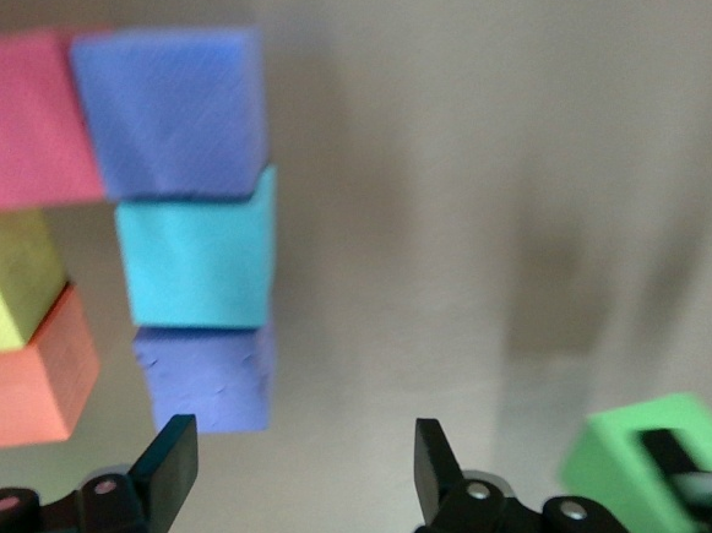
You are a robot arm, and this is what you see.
How must the end purple block at 213,375 translate in the camera frame (left/right, up/down, forward/back) to arrive where the yellowish block at 1,266 is? (in cm) Count left and up and forward as positive.

[8.7, 5.4, -2.7]

Moving the pink-red block at 15,142 toward the end purple block at 213,375: is that a move to the left or to the right in this view?

right

Keeping the placed orange block at 20,397 where it is, which way must the end purple block at 213,375 be moved to reach it, right or left?

left

For reaching the placed orange block at 20,397, does the pink-red block at 15,142 go up or down in the picture?

down

